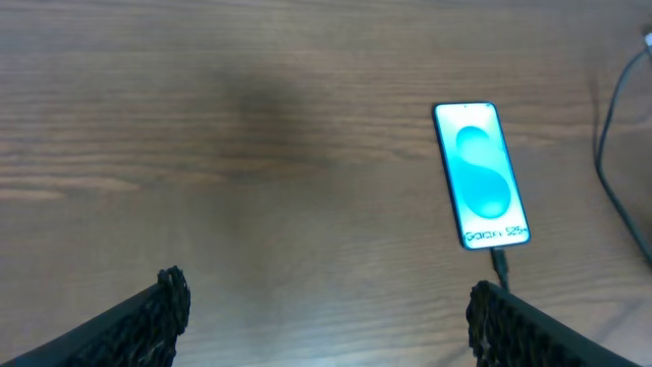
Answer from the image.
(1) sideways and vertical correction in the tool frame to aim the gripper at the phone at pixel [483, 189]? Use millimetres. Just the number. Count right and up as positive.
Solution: (+160, -82)
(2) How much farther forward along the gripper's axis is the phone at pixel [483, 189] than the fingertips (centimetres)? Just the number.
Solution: 23.2
